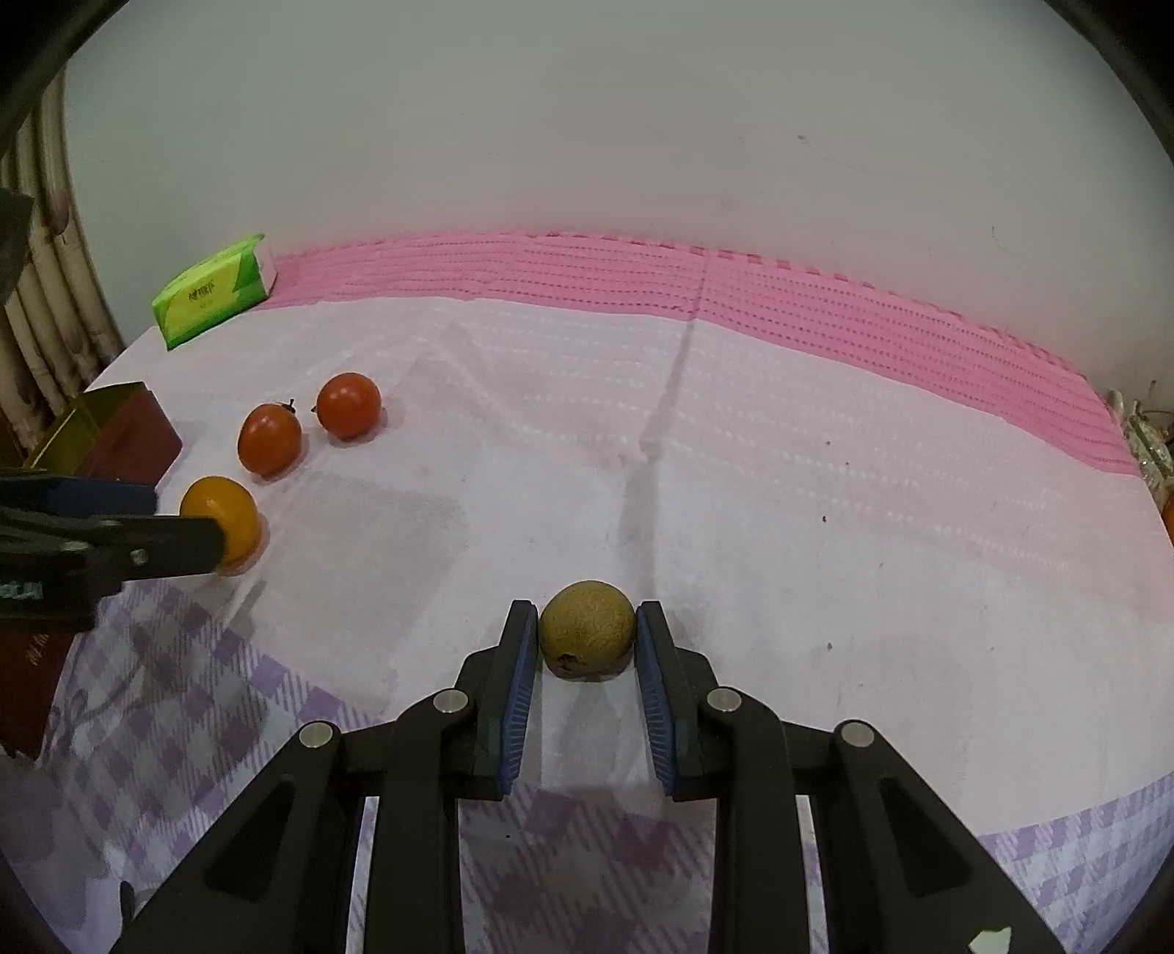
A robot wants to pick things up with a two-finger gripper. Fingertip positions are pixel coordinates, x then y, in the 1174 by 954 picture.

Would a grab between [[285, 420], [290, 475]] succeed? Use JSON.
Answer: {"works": true}

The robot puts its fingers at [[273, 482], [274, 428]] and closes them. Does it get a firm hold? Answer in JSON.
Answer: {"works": true}

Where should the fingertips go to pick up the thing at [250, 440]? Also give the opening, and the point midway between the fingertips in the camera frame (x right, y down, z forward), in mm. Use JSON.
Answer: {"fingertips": [[258, 492], [302, 412]], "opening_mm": 53, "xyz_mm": [-142, -23, 178]}

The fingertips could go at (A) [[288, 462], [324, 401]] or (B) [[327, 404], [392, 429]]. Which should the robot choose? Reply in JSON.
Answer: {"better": "B", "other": "slips"}

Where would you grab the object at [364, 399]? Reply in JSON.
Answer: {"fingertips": [[313, 410], [412, 412]]}

